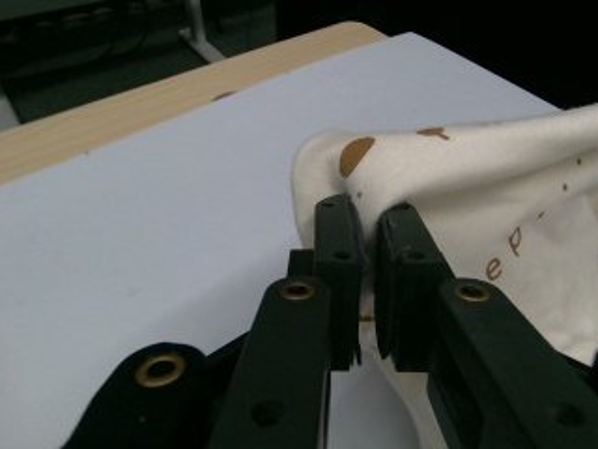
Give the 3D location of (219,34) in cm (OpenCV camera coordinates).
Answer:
(-33.9, -82.1, 178.5)

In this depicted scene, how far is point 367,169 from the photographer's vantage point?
112 millimetres

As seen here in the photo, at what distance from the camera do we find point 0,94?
4.634 ft

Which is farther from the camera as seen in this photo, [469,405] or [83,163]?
[83,163]

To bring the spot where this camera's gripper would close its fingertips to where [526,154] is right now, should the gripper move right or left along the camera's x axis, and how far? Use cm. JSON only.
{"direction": "right", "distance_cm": 4.7}

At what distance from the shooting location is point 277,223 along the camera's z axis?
0.294 m

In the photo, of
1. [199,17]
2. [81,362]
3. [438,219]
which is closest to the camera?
[438,219]

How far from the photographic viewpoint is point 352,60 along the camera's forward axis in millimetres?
438

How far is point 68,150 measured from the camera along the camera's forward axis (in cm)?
37.4

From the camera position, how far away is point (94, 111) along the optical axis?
41.2 centimetres

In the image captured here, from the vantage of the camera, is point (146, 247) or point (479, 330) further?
point (146, 247)

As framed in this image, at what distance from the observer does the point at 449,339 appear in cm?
6.6

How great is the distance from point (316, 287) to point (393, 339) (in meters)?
0.021

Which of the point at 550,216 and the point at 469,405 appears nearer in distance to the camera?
the point at 469,405

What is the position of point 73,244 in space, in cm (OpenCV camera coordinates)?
(-14.8, 1.3, 28.2)

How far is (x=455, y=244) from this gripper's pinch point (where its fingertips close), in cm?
3.0

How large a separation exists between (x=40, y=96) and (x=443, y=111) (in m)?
1.541

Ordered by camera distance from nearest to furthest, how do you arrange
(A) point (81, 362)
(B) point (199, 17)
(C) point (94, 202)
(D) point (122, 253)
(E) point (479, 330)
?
1. (E) point (479, 330)
2. (A) point (81, 362)
3. (D) point (122, 253)
4. (C) point (94, 202)
5. (B) point (199, 17)

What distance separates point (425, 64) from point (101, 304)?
39.1cm

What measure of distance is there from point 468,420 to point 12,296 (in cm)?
27.7

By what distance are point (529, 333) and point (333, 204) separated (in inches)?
2.32

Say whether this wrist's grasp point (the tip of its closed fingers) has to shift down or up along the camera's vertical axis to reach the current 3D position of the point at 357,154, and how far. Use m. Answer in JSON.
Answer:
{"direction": "up", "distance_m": 0.028}

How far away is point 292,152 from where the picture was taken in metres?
0.342

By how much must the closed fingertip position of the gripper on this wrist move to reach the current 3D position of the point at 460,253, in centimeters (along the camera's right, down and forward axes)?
(3.1, 0.1, 1.0)

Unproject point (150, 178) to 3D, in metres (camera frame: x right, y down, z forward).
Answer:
(-0.113, -0.035, 0.321)

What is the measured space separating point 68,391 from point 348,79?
350mm

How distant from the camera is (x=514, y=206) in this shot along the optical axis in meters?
0.121
